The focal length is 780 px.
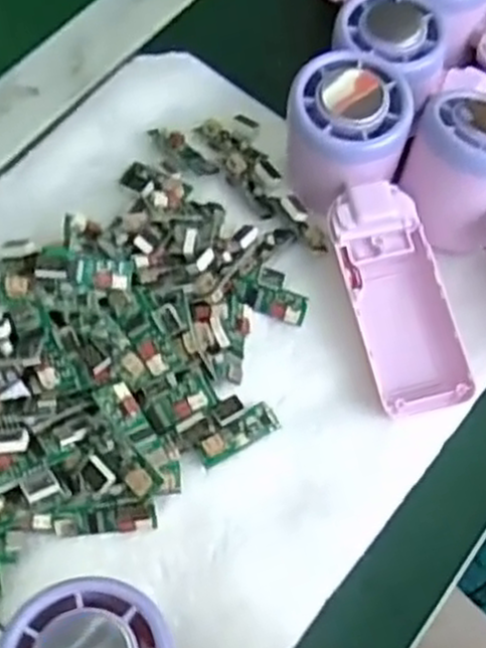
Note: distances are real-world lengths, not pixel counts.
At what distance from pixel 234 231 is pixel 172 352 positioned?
0.279 ft

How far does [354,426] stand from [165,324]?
94 millimetres

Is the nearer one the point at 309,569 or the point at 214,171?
the point at 309,569

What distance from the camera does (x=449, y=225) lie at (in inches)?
14.48

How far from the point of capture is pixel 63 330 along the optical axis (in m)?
0.335

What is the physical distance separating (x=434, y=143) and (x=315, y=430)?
0.139 m

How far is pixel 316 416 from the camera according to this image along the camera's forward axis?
34.6cm

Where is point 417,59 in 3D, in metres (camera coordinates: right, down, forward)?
(0.085, -0.126, 0.390)

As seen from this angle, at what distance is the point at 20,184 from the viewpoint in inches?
15.86

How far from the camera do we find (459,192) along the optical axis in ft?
1.176

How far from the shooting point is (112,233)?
359 mm

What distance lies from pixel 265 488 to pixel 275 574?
0.037 m

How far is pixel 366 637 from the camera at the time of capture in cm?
30.9

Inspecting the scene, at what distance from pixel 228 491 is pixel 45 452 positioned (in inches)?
3.00

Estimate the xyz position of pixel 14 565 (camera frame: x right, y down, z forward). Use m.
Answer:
(-0.088, 0.095, 0.304)

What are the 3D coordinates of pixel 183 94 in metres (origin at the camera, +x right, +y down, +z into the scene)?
(-0.029, -0.117, 0.429)

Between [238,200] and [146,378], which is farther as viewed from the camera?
[238,200]

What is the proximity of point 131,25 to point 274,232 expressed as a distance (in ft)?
0.533

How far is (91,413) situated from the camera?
0.328 m

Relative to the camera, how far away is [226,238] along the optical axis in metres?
0.382
